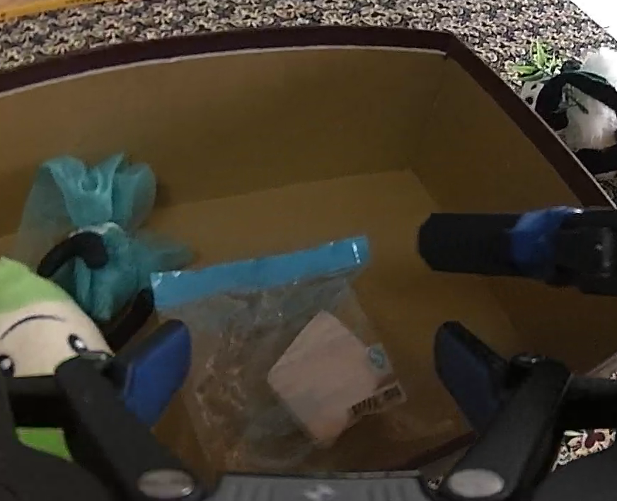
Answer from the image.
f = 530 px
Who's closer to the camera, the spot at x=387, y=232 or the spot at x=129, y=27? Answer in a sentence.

It looks like the spot at x=387, y=232 is nearer.

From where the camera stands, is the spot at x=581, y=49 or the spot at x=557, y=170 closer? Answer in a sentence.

The spot at x=557, y=170 is nearer.

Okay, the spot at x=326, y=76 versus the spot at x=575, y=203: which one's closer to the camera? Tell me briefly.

The spot at x=575, y=203, it seems.

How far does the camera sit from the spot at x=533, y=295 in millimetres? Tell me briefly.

Somewhere near 273 mm.

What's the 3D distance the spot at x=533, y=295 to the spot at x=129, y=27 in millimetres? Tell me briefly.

~403 mm

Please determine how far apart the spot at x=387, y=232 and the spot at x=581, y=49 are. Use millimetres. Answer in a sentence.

That's roughly 403 mm.

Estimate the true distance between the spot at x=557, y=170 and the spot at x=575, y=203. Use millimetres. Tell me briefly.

~19 mm

